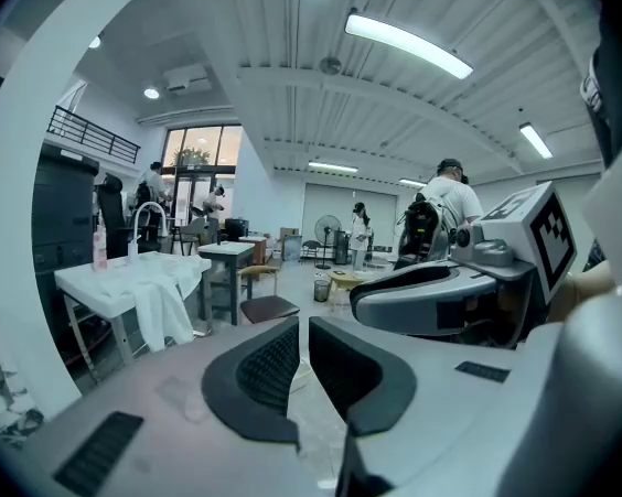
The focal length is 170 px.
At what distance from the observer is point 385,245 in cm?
586.3

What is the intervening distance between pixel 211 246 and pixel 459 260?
1.817 metres

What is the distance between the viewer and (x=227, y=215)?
17.238ft

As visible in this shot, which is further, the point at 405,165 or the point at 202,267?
the point at 405,165

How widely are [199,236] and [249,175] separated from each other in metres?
3.215

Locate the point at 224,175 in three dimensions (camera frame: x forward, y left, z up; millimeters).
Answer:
(5099, 3025, 2531)

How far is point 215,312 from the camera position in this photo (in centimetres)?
168.2

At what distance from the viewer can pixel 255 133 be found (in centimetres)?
249.8

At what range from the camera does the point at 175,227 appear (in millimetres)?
2108

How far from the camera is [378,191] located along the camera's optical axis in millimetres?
5518

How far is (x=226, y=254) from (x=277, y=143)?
2.888 meters

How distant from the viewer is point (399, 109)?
5.898ft

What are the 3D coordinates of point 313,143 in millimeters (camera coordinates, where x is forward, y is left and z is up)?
(3198, -75, 2248)

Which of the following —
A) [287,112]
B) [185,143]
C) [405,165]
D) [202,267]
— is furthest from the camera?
[185,143]

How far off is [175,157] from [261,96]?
548.6 cm

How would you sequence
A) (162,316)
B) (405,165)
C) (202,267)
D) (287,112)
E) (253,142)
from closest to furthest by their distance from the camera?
(162,316) < (202,267) < (287,112) < (253,142) < (405,165)

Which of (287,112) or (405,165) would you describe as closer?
(287,112)

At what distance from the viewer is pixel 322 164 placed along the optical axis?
3.550m

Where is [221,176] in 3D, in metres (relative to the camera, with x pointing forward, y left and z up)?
(5.091, 3.150, 2.497)

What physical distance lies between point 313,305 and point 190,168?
20.846 feet

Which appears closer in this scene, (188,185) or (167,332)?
(167,332)

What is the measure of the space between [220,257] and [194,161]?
583.5 cm

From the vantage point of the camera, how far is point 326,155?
3.406 m
